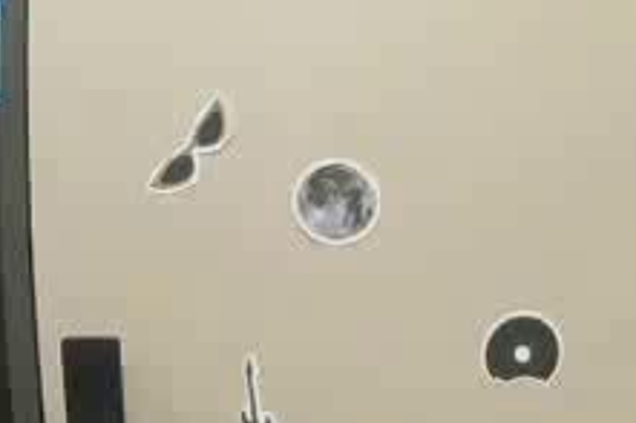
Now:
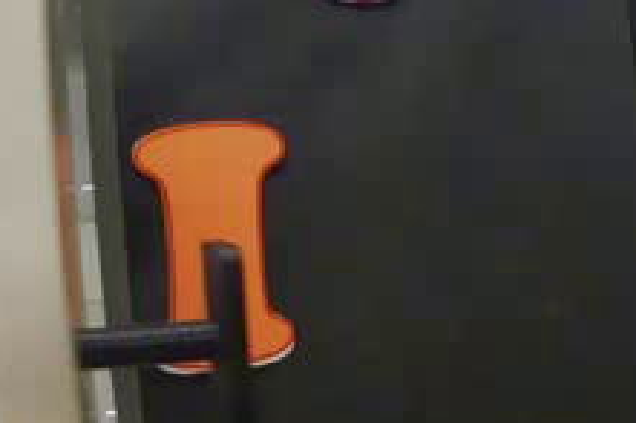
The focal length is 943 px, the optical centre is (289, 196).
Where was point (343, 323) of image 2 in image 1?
out of view
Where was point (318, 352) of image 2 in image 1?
out of view
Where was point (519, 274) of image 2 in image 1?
out of view
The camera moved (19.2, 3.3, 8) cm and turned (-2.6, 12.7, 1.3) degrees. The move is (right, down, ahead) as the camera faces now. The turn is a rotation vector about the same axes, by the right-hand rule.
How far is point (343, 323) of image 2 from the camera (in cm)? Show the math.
Match in image 1: out of view, so can't triangulate
Depth by eye: about 104.6 cm
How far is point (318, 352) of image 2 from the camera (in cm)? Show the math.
Match in image 1: out of view, so can't triangulate
Depth by eye: about 104.1 cm
